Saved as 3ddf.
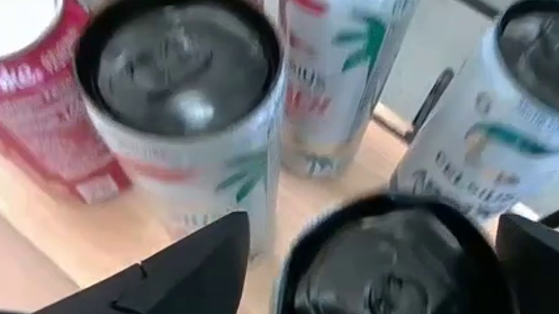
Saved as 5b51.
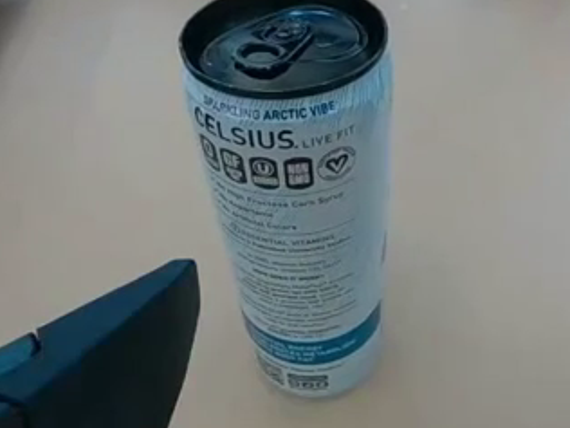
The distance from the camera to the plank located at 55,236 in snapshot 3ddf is 10.0 in.
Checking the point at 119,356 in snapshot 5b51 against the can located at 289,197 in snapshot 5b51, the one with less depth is the point at 119,356 in snapshot 5b51.
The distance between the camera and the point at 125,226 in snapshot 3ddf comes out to 10.1 in.
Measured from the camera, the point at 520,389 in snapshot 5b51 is 9.4 in away.
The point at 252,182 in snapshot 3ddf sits 5.8 in from the camera.
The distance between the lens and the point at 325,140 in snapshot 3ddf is 9.1 in.
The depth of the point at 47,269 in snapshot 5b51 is 12.0 in.
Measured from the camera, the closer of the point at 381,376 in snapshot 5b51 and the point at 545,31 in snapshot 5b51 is the point at 381,376 in snapshot 5b51.
